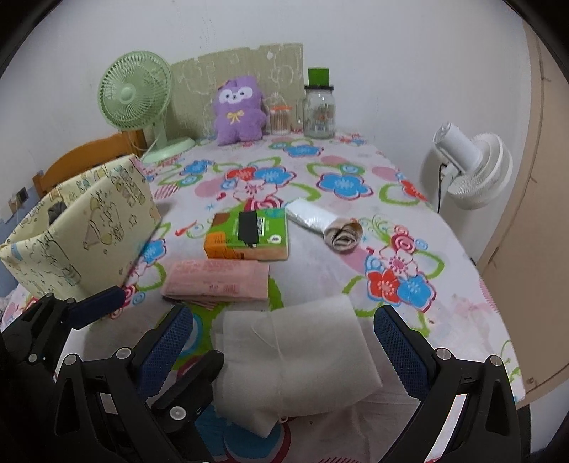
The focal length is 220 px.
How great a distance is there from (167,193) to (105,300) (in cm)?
24.6

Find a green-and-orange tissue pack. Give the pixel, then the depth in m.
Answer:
[272, 230], 0.192 m

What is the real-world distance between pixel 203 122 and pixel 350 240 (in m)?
0.65

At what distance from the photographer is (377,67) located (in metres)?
0.45

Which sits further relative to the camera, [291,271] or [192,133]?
[192,133]

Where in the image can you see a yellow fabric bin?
[82, 235]

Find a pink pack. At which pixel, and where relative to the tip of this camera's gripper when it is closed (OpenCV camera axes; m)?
[217,281], offset (-0.053, -0.006, 0.038)

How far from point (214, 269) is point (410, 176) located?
782 mm

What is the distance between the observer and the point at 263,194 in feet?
0.94

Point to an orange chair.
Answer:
(89,157)

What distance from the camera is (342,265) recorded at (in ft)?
0.60

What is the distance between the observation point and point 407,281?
0.543 feet

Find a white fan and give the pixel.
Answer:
[469, 167]

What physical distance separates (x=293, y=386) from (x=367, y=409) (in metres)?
0.05

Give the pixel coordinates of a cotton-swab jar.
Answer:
(280, 119)

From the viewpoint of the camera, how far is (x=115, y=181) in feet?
0.53

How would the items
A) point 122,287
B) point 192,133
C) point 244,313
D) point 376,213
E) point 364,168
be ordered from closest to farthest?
point 244,313 → point 122,287 → point 376,213 → point 364,168 → point 192,133

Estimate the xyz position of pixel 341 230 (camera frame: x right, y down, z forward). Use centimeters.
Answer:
(5.0, -1.2, 18.2)

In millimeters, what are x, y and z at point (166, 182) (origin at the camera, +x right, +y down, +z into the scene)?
(-219, -116, 362)

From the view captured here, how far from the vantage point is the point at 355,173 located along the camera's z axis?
33.1cm

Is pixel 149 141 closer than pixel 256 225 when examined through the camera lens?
No

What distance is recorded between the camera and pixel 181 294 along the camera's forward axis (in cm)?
16.1

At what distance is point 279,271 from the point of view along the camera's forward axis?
184 millimetres
